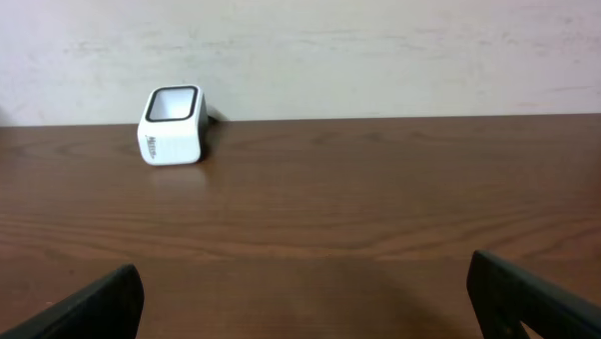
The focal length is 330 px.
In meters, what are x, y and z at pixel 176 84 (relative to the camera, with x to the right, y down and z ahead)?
(-0.224, -0.153, 0.579)

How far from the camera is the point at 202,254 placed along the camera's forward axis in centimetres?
32.8

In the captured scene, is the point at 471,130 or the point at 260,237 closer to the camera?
the point at 260,237

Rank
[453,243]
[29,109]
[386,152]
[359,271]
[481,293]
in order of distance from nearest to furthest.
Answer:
[481,293]
[359,271]
[453,243]
[386,152]
[29,109]

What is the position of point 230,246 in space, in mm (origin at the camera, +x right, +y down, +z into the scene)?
(-73, 80, 336)

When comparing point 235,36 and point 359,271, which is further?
point 235,36

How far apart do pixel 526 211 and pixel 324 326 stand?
270 mm

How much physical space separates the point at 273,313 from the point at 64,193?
35.0 centimetres

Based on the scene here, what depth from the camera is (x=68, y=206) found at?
0.41 meters

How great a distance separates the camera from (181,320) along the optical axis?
10.49 inches

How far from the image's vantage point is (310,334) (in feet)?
0.83

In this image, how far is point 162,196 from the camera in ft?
1.36

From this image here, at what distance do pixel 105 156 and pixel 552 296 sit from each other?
0.58m

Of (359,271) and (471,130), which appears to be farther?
(471,130)

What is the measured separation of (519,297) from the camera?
7.3 cm

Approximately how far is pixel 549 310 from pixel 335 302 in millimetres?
228

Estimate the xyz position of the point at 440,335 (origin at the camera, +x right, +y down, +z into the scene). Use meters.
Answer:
(0.107, 0.127, 0.248)

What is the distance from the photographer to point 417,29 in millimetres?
509

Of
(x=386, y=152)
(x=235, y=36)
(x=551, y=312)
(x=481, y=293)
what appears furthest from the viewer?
(x=235, y=36)

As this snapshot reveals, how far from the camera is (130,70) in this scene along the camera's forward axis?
57.0 centimetres

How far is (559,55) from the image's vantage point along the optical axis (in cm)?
51.9

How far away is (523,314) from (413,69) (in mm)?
530

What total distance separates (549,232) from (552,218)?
0.03m
